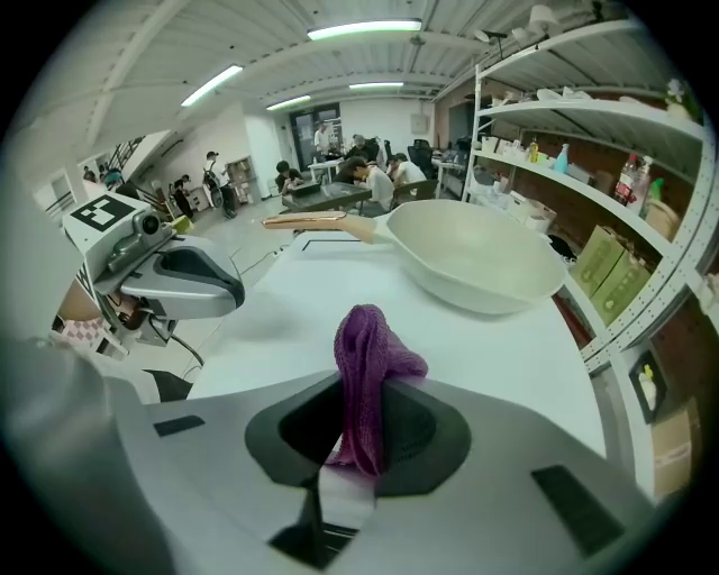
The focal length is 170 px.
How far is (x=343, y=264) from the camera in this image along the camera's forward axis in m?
0.344

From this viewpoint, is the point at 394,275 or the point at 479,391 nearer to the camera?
the point at 479,391

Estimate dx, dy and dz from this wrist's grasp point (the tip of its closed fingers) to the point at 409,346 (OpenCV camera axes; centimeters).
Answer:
(7.0, 2.2, 10.2)

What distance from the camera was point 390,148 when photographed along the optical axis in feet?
14.583

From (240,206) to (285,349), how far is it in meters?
5.459

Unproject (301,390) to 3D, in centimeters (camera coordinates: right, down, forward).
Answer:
(-2.7, 4.7, 7.0)

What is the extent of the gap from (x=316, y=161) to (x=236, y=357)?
12.373ft

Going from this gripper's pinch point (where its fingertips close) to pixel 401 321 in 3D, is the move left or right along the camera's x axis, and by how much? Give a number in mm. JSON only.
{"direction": "right", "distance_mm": 66}

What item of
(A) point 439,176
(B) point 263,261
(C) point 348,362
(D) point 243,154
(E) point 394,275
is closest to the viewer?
(C) point 348,362

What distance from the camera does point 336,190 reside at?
137.9cm

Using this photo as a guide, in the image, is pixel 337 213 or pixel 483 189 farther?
pixel 483 189

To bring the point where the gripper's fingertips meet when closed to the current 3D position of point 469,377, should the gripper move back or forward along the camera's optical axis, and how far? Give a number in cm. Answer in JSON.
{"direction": "forward", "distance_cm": 6.3}

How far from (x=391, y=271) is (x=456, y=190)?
394.0 cm

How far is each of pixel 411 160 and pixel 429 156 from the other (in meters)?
0.353

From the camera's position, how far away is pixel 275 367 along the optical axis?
19.5cm

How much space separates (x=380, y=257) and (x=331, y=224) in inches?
5.48

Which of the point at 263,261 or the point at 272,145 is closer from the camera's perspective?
the point at 263,261

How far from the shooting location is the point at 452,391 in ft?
0.214

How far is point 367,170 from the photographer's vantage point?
1.788 m

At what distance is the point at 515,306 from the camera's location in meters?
0.151

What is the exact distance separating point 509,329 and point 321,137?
194.18 inches

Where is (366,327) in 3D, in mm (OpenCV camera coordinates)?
(4, 23, 100)

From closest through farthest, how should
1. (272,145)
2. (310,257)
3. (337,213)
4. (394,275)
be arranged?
(337,213)
(394,275)
(310,257)
(272,145)

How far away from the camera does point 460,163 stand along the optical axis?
227.6 cm

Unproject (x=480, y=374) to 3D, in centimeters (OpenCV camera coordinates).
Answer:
(14.6, 10.5, 16.9)

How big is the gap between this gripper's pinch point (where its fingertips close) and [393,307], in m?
0.162

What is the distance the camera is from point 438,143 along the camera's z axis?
10.158 ft
